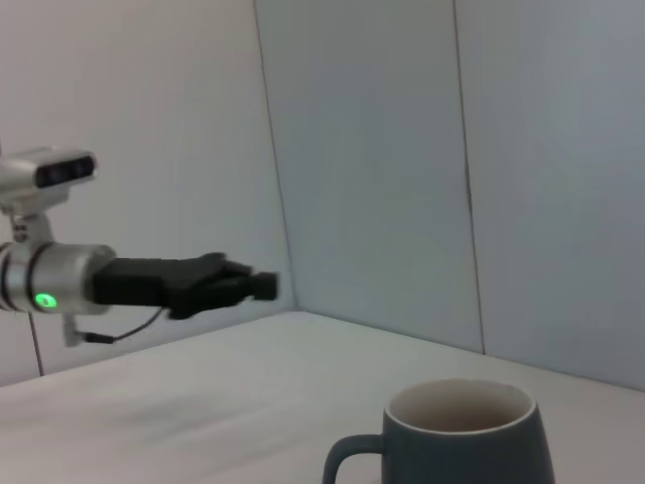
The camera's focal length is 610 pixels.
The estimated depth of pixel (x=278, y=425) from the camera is 55.2 cm.
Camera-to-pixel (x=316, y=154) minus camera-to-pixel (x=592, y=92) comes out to 36.2 cm.
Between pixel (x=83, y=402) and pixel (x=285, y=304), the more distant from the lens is pixel (x=285, y=304).
